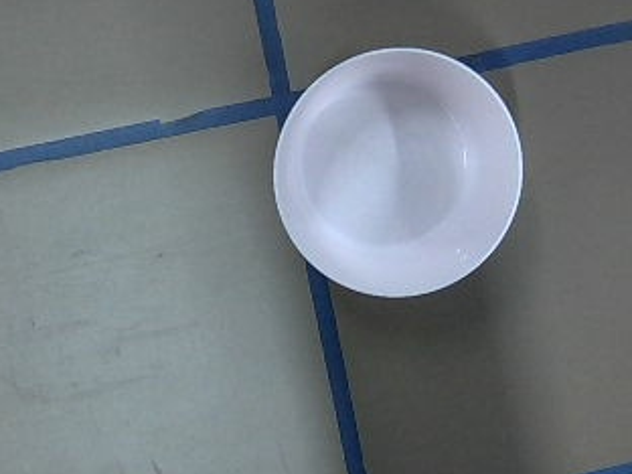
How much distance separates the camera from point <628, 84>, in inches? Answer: 19.4 inches
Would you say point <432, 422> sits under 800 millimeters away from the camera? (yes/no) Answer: yes
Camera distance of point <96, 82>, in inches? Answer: 18.5 inches
